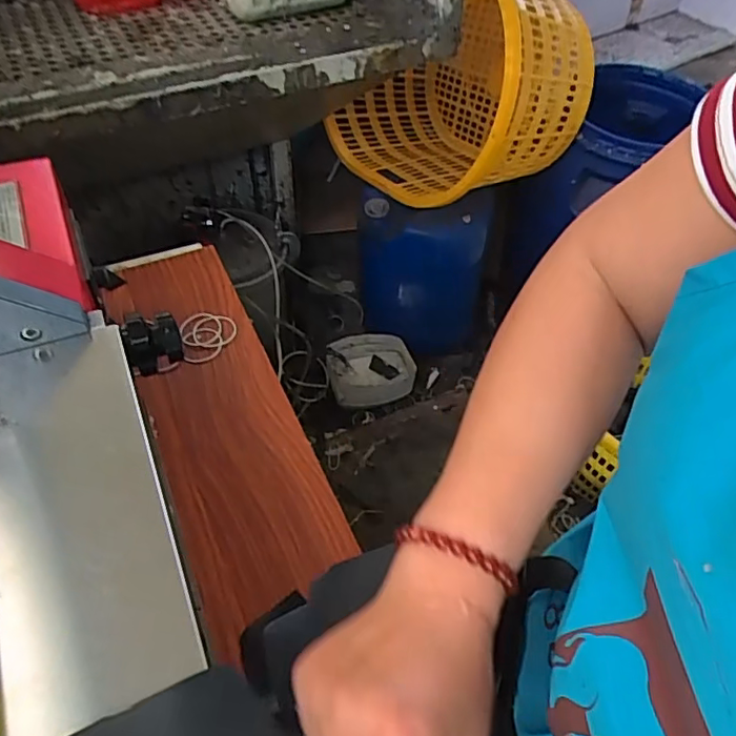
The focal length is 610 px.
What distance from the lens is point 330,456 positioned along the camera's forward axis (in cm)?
135.3

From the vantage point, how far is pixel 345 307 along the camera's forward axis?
5.368 ft

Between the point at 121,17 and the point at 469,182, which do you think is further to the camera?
the point at 469,182

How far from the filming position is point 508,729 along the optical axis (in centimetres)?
38.1

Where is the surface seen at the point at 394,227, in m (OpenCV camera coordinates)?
(0.056, -0.292, 1.274)

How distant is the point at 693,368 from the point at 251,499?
425mm

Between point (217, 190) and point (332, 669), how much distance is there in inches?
56.10

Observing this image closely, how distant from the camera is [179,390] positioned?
617 mm

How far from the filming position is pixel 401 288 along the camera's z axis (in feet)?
4.593

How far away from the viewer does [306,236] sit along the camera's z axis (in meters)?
1.686

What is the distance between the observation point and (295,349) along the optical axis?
140.5 centimetres

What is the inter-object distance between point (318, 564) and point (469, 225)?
3.105 ft

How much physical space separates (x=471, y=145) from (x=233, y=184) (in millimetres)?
577

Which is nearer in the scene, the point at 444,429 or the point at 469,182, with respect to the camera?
the point at 469,182

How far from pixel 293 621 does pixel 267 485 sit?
0.467 ft

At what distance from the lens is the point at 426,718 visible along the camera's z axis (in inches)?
9.12

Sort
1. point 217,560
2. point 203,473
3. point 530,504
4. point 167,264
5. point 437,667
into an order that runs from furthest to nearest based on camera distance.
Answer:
1. point 167,264
2. point 203,473
3. point 217,560
4. point 530,504
5. point 437,667

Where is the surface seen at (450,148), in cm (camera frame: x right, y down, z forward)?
(19.6, -52.1, 145.7)

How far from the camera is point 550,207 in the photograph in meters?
1.445

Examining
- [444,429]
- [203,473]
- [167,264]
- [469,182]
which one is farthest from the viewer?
[444,429]

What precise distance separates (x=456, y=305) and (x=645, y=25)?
0.907 meters

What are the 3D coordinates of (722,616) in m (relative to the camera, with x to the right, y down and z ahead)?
(0.090, 0.063, 0.156)

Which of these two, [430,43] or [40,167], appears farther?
[430,43]
